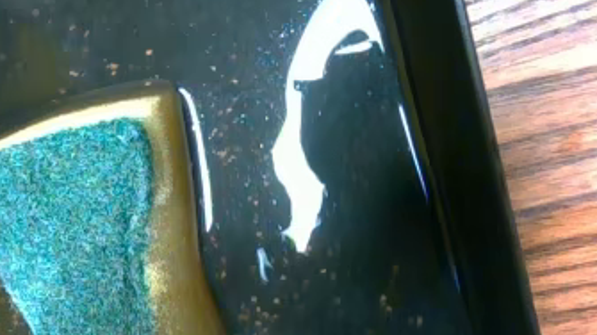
The surface at (198, 312) and the surface at (261, 209) are 1.2 inches apart.
The black tray near (414, 59) appears at a camera distance of 5.3 inches.
The z-distance from the camera to the surface at (198, 312) is 5.6 inches.
The surface at (261, 209) is at a depth of 5.5 inches.
From the viewpoint of this photo, the surface at (448, 273) is 5.4 inches away.
From the viewpoint of this photo, the surface at (416, 200) is 5.4 inches away.
The surface at (148, 57) is at a depth of 5.5 inches.
